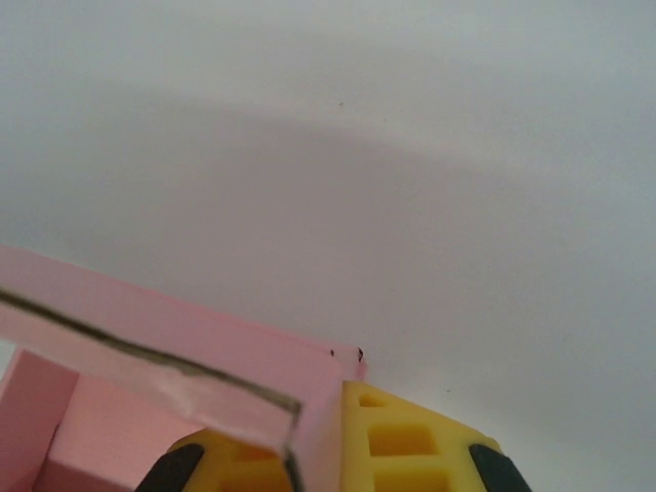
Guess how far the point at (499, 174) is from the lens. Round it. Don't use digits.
twenty-four centimetres
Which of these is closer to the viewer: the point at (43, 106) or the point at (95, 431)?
the point at (95, 431)
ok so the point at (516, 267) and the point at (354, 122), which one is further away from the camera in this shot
the point at (354, 122)
